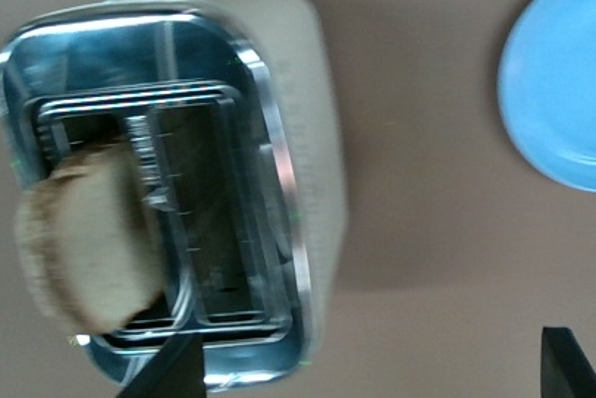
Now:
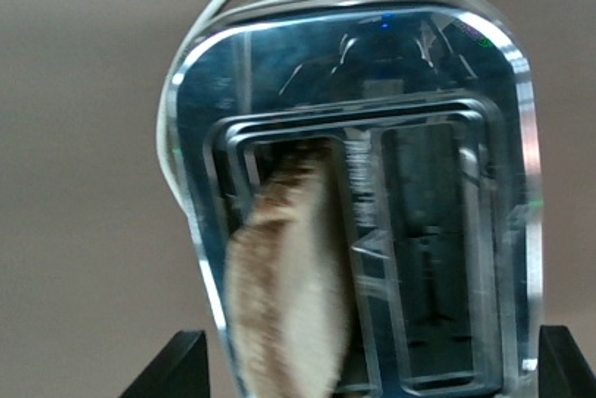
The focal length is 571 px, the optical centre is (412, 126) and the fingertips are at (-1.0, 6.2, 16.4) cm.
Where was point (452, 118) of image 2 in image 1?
[210, 100]
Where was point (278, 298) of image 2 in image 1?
[56, 231]
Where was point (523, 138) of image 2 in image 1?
[265, 117]
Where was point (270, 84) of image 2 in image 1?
[65, 72]
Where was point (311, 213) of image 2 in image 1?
[110, 172]
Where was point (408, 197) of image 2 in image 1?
[189, 162]
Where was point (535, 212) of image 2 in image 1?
[285, 177]
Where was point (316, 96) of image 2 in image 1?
[100, 82]
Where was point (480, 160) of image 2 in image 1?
[237, 134]
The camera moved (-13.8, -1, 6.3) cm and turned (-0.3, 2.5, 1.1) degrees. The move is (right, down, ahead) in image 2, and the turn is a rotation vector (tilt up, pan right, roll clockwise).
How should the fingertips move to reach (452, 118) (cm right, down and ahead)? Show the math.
Match in image 1: (210, 100)
Lens distortion: small
Without the rotation = (210, 100) rotated by (0.3, -2.5, -1.1) degrees = (181, 101)
Parallax in x = 181 − 452 = -271 px
Pixels from centre = 181 − 412 = -231 px
Depth = (focal length × move right − pixels from centre × move ahead) ÷ parallax = (571 × (-13.8) − (-231) × 6.3) ÷ (-271) = (-7879.8 − (-1455.3)) ÷ (-271) = -6424.5 ÷ (-271) = 23.7 cm
Right of the camera = (x − centre x) × depth ÷ focal length = (452 − 412) × 23.7 ÷ 571 = 1.7 cm
Down from the camera = (y − centre y) × depth ÷ focal length = (118 − 126) × 23.7 ÷ 571 = -0.3 cm
Offset = (right, down, depth) − fingertips = (1.7, -0.3, 23.7) − (-1.0, 6.2, 16.4) = (2.7, -6.5, 7.3) cm
Would closing now pinch that exact spot? no
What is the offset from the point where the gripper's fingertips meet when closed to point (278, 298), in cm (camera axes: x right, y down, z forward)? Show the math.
Match in image 1: (56, 231)
Lens distortion: small
Without the rotation = (56, 231) rotated by (0.3, -2.5, -1.1) degrees = (23, 238)
Parallax in x = 23 − 278 = -255 px
Pixels from centre = 23 − 412 = -389 px
Depth = (focal length × move right − pixels from centre × move ahead) ÷ parallax = (571 × (-13.8) − (-389) × 6.3) ÷ (-255) = (-7879.8 − (-2450.7)) ÷ (-255) = -5429.1 ÷ (-255) = 21.3 cm
Right of the camera = (x − centre x) × depth ÷ focal length = (278 − 412) × 21.3 ÷ 571 = -5.0 cm
Down from the camera = (y − centre y) × depth ÷ focal length = (298 − 126) × 21.3 ÷ 571 = 6.4 cm
Offset = (right, down, depth) − fingertips = (-5.0, 6.4, 21.3) − (-1.0, 6.2, 16.4) = (-4.0, 0.2, 4.9) cm
Would closing now pinch that exact spot? no
